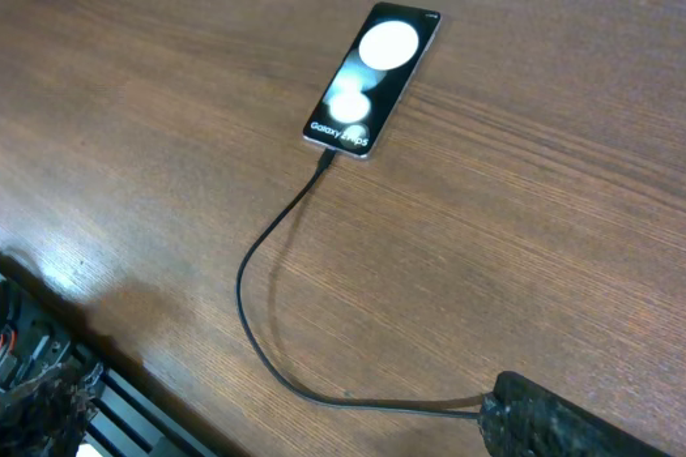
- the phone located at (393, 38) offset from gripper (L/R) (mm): 100 right
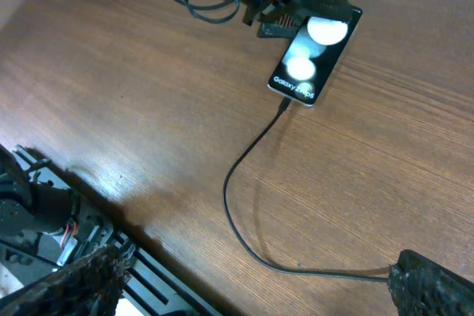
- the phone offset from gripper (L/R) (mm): 64 right
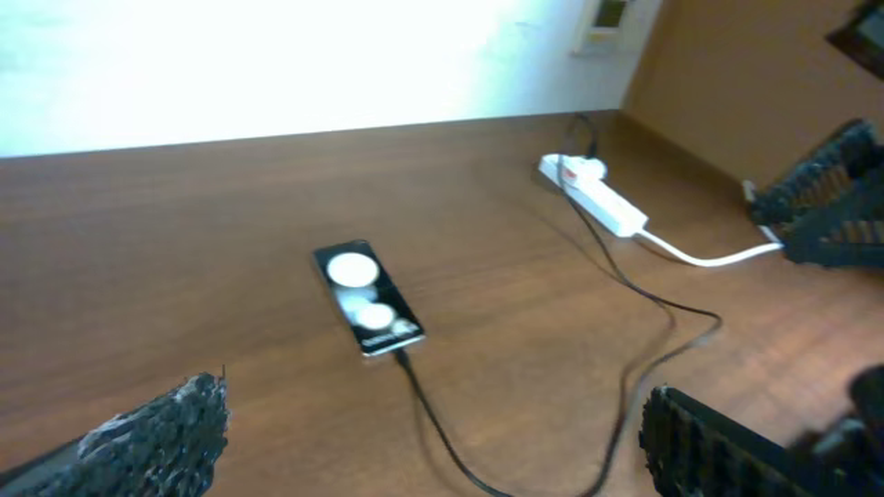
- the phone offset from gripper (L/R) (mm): 69 left
